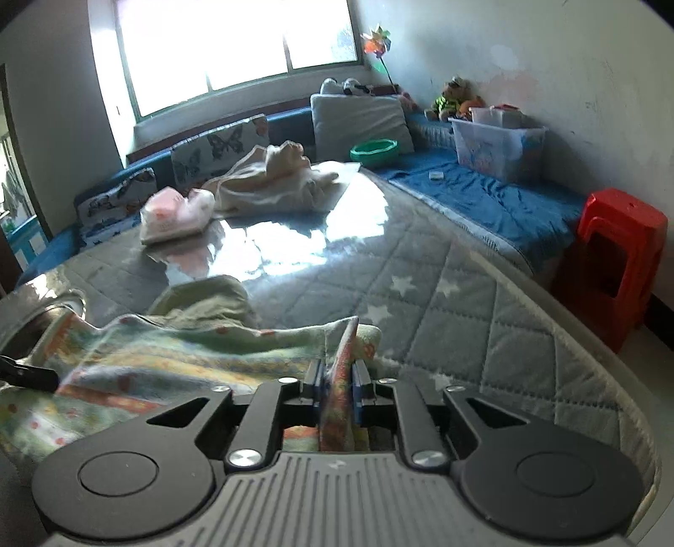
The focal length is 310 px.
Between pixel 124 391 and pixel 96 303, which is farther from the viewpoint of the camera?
pixel 96 303

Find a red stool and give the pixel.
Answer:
[611,261]

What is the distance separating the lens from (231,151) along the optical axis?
1610 mm

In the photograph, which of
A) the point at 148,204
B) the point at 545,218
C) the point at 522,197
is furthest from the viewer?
the point at 522,197

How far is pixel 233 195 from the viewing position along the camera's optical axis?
0.441m

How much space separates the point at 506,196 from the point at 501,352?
1.091 metres

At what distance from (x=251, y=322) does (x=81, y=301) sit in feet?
1.036

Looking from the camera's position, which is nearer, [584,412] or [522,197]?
[584,412]

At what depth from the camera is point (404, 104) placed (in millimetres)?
1826

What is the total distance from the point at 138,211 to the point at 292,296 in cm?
177.7

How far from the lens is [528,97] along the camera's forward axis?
1.046 meters

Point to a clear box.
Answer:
[497, 147]

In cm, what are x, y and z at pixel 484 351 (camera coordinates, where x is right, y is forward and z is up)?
(9.6, 18.4, -3.9)

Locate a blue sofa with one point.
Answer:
(485, 198)

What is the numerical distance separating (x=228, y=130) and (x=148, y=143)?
875 mm

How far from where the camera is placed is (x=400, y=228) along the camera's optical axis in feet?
1.086

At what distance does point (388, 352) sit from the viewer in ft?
0.655

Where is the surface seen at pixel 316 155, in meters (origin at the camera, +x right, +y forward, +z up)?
(-0.119, 1.769, 0.825)

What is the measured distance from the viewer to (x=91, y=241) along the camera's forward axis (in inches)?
54.43

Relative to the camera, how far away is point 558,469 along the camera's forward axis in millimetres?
43
